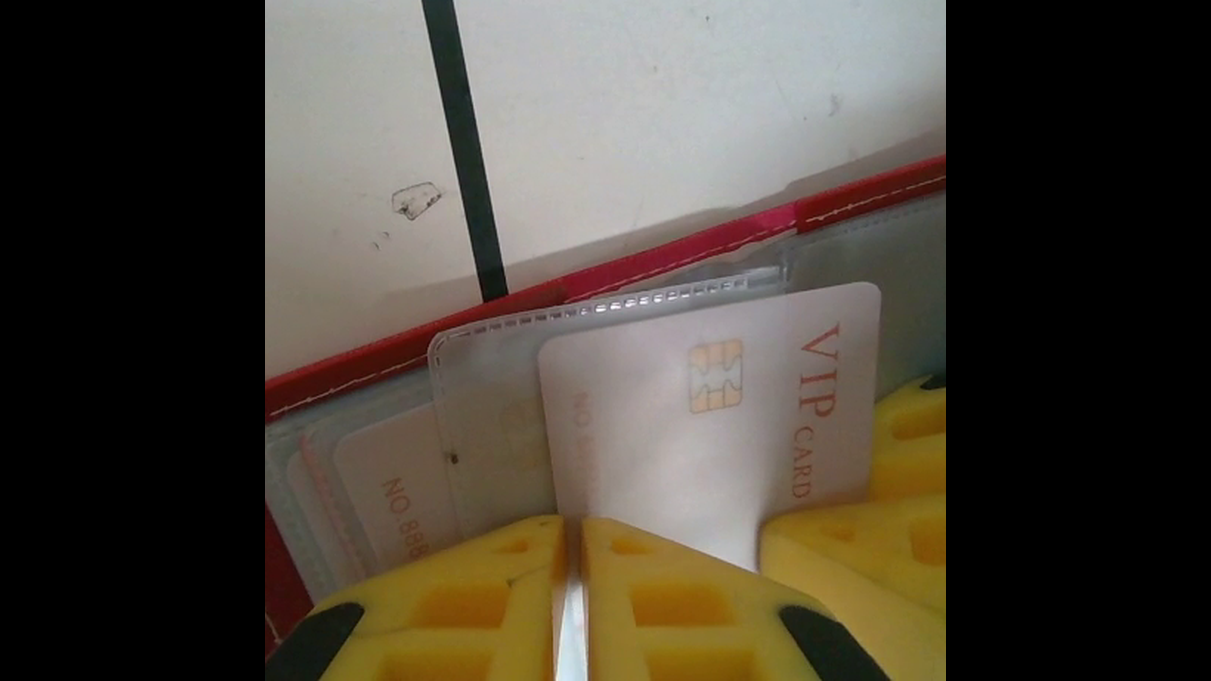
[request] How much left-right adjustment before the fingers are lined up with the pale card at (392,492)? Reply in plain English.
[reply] Maybe 2.5cm to the left.
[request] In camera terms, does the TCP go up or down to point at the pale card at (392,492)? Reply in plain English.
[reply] Up, in the camera frame.
